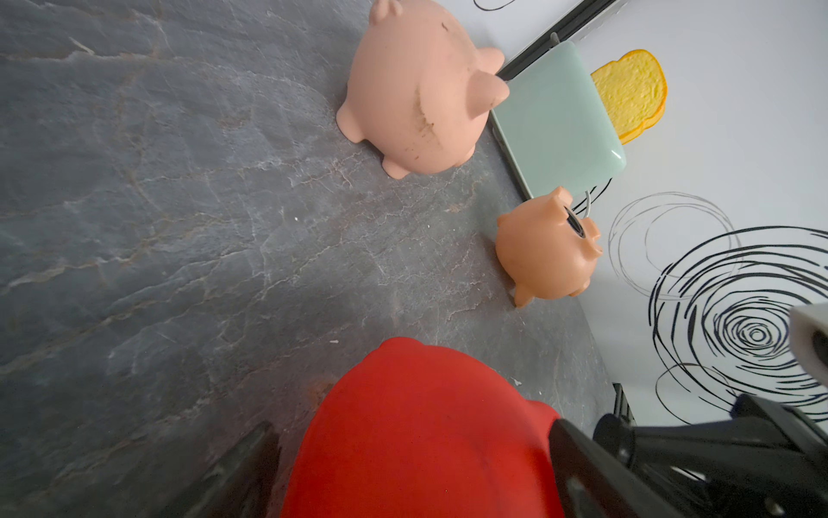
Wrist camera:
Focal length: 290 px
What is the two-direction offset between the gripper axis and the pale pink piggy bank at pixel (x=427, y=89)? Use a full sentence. In the wrist camera view, aligning the jaws with the pale pink piggy bank at pixel (x=427, y=89) takes a move of 1.0 centimetres right and 9.7 centimetres up.
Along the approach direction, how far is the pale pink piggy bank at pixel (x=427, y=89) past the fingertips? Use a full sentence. Looking down the gripper's axis, the fingertips are behind the pale pink piggy bank at pixel (x=427, y=89) by 15.8 centimetres.
